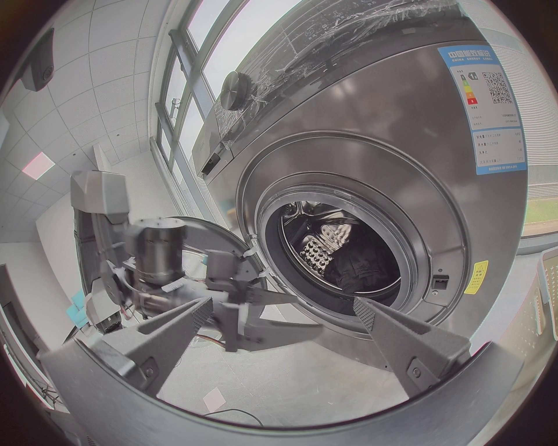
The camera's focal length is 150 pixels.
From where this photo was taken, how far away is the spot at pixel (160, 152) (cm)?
About 283.8 cm.
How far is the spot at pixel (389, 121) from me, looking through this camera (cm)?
9.7 cm or so.
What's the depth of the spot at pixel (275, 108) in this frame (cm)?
Approximately 15.4 cm.
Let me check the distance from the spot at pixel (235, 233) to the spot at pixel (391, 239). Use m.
roughly 0.390 m
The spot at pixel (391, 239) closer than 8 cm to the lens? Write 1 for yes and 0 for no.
0
